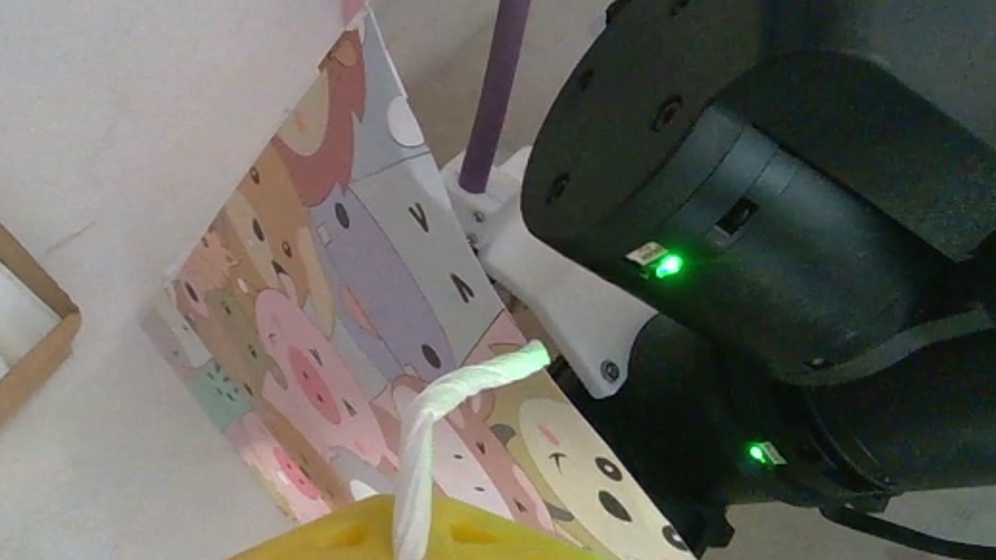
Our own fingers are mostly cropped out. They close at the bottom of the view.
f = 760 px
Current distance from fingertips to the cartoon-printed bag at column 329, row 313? 4.5 in
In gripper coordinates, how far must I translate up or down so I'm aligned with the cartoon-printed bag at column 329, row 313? 1.2 in down
